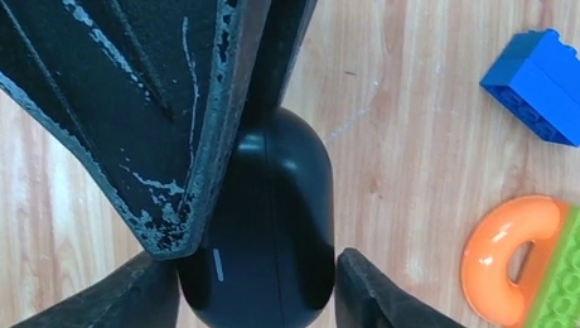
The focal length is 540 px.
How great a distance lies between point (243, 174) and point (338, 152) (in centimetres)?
22.0

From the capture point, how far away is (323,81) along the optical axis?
0.322m

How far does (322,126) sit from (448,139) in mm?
84

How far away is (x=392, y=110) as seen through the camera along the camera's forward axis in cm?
33.5

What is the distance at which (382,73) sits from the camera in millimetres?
329

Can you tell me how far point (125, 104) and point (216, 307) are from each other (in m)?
0.060

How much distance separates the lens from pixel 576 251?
34.3 cm

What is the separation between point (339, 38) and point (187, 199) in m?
0.235

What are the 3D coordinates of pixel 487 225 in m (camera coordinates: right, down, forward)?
(0.129, 0.040, 0.354)

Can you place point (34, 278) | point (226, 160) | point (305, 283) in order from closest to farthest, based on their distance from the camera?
point (226, 160)
point (305, 283)
point (34, 278)

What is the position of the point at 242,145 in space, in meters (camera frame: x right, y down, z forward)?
(-0.010, -0.004, 0.115)

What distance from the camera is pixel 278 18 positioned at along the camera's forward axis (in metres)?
0.115

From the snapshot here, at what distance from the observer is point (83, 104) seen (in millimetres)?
98

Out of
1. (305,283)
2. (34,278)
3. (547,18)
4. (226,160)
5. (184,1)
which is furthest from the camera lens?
(547,18)

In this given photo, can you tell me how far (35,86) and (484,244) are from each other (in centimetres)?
31.6

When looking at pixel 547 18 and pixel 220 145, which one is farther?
pixel 547 18

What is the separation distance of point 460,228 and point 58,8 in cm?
31.9

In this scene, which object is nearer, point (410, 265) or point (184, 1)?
point (184, 1)

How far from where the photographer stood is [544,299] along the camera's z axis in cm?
34.4

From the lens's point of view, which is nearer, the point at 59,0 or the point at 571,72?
the point at 59,0

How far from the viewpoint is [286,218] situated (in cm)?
12.1

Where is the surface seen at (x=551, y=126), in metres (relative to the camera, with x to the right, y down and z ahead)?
(0.158, -0.022, 0.331)

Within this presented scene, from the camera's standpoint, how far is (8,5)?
9.0cm
